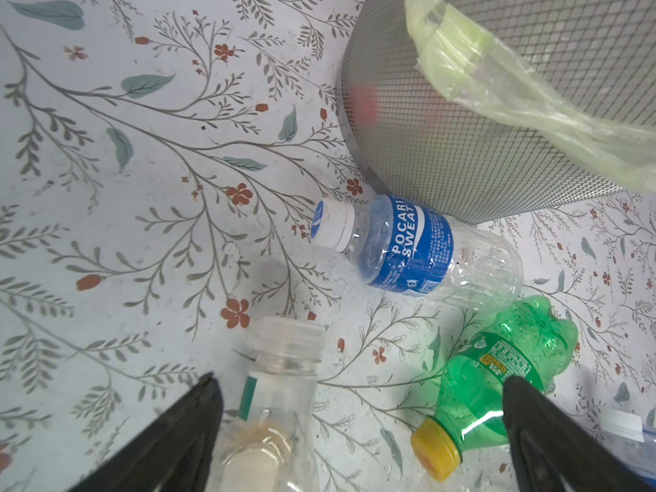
Operator: Cropping in from just one edge, from which edge, top or bottom, would the green bottle at pixel x=494, y=388 survive longer than the Pocari Sweat bottle at pixel x=406, y=248?
[A] bottom [B] top
Robot: B
Operator: Where would you grab the green bottle at pixel x=494, y=388, its right or left side, to pull it out toward the nearest side edge of the image?
[A] left [B] right
Robot: B
